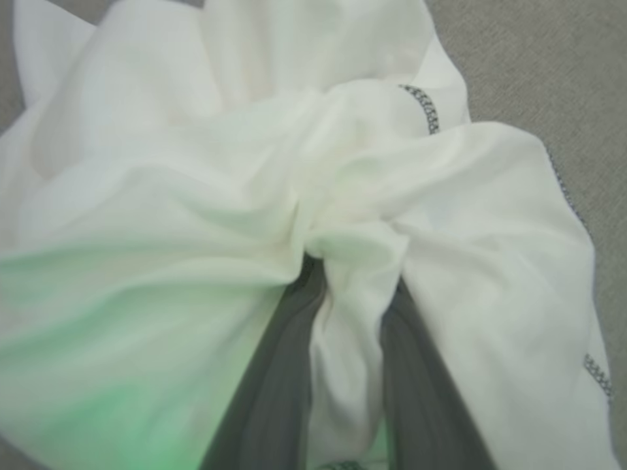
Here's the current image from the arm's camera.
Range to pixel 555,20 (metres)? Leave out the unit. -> 0.175
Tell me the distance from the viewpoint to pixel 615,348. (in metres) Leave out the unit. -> 0.146
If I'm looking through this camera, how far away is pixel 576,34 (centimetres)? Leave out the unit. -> 17.4
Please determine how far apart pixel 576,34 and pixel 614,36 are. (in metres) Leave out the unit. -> 0.029
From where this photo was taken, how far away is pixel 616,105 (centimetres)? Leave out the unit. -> 16.6
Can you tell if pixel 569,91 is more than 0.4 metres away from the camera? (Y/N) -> N
